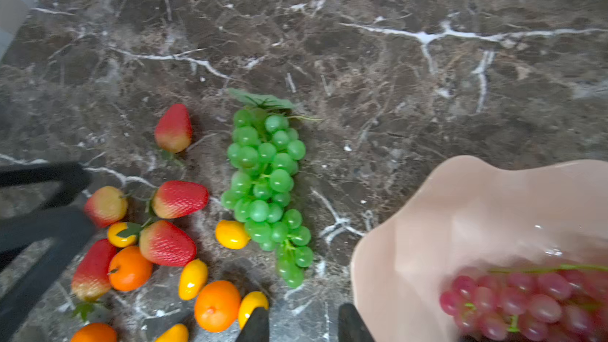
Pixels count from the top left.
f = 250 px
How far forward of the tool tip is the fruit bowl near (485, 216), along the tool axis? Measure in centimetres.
11.1

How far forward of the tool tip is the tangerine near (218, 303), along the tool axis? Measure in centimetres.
9.6

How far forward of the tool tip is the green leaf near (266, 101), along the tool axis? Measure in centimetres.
21.0

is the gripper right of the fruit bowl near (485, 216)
Nope.

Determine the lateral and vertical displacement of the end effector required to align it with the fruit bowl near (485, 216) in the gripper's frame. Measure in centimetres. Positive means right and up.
[15.8, -3.4]

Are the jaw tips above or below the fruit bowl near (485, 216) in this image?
Below.

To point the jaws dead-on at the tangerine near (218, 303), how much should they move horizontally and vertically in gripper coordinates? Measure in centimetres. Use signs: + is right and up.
[-7.9, -11.4]

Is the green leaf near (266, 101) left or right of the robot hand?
left

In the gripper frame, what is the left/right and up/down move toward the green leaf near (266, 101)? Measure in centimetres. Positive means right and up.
[-3.7, 3.8]

